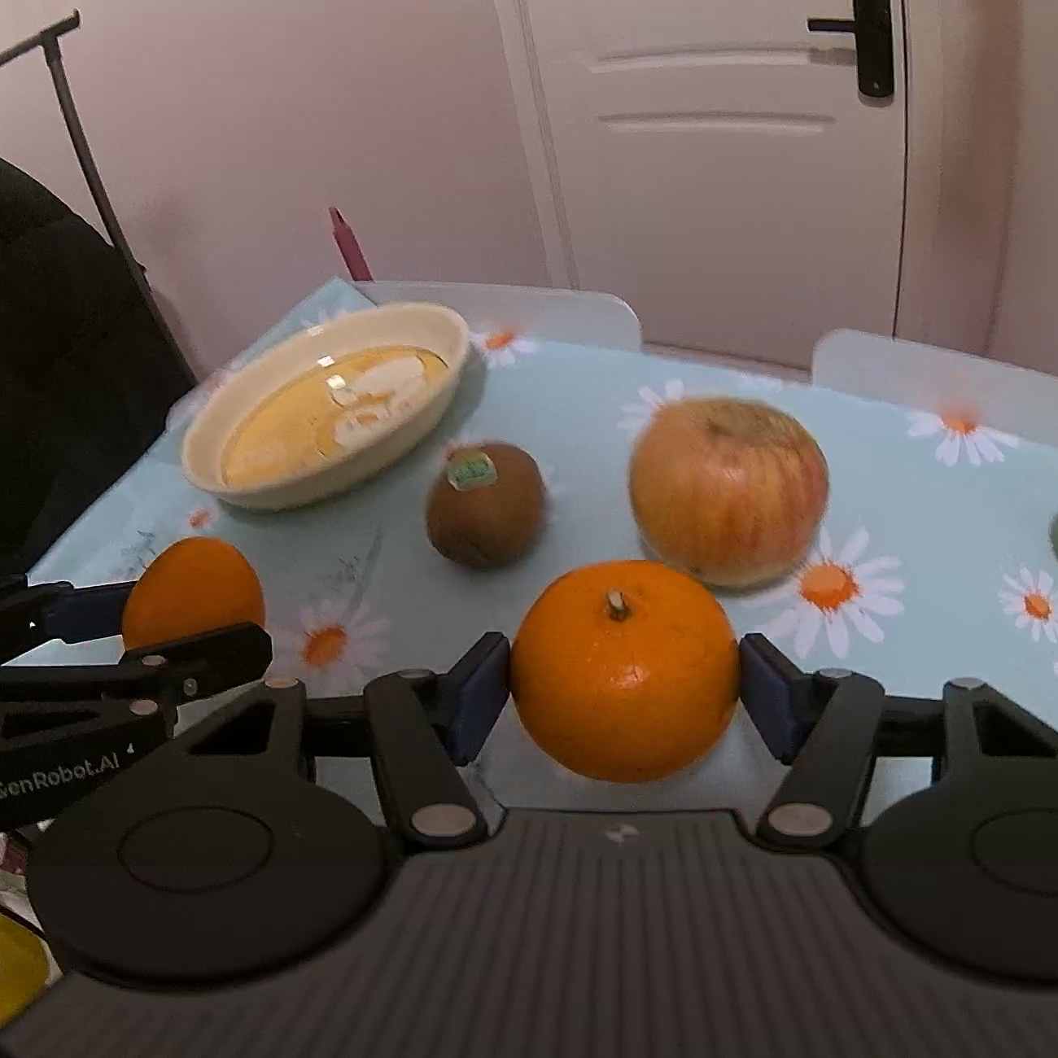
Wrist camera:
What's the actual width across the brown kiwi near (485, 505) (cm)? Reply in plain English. From the image, the width of the brown kiwi near (485, 505) is estimated at 5.1 centimeters.
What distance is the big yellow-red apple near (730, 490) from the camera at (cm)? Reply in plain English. From the viewpoint of this photo, the big yellow-red apple near (730, 490) is 19.2 centimeters away.
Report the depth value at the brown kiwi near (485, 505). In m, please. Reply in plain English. The distance from the camera to the brown kiwi near (485, 505) is 0.238 meters.
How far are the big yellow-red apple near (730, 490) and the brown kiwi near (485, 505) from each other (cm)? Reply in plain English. Going straight from the big yellow-red apple near (730, 490) to the brown kiwi near (485, 505) covers 10.0 centimeters.
